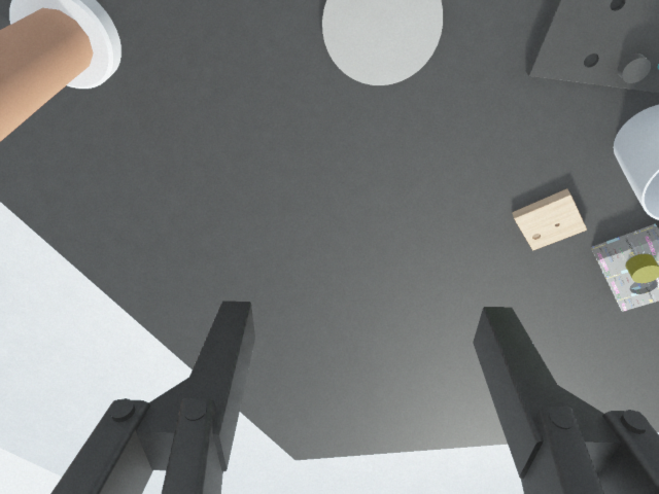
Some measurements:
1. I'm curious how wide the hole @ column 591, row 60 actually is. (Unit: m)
~0.012 m
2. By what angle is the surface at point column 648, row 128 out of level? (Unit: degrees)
~85°
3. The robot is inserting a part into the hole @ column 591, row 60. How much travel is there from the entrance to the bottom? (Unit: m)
~0.005 m
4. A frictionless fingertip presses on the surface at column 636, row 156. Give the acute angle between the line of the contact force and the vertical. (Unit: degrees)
~86°
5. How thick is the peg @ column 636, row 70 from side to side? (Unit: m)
~0.021 m
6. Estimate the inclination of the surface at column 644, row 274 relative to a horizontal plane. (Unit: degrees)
~1°
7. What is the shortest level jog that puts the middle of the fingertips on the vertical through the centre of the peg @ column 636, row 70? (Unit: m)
~0.229 m
